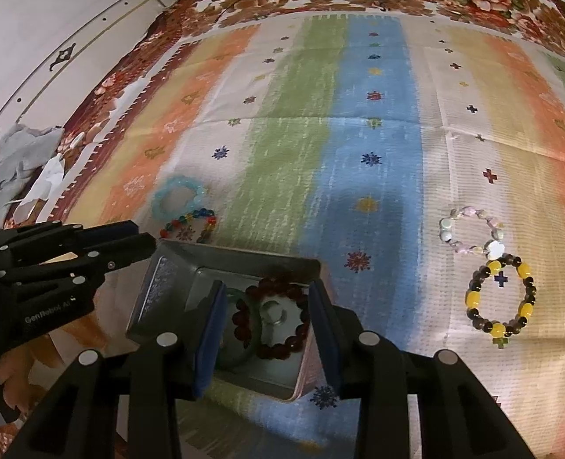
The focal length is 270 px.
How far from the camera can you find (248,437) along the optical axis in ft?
0.607

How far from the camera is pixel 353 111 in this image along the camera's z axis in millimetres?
324

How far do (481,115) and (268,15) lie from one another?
631mm

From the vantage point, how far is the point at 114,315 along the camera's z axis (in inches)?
10.57

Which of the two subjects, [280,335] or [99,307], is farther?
[99,307]

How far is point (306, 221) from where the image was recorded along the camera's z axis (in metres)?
0.270

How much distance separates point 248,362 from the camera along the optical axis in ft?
0.712

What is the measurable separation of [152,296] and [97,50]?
1.105m

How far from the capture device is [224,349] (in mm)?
227

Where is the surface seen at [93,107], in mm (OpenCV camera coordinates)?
(-570, -368, 607)

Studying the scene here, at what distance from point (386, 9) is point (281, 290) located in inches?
28.20

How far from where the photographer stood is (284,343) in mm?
218

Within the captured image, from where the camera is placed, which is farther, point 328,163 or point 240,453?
point 328,163

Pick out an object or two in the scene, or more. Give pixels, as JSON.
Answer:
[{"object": "dark red bead bracelet", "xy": [278, 317]}, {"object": "black-and-yellow bracelet", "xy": [500, 299]}, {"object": "pale stone bracelet", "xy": [472, 236]}]

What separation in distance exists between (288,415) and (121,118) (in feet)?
2.125

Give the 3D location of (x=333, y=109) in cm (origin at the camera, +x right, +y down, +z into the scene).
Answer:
(7.0, -16.2, 33.5)

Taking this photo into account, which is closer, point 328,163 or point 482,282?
point 482,282

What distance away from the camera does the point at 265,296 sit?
24.0cm
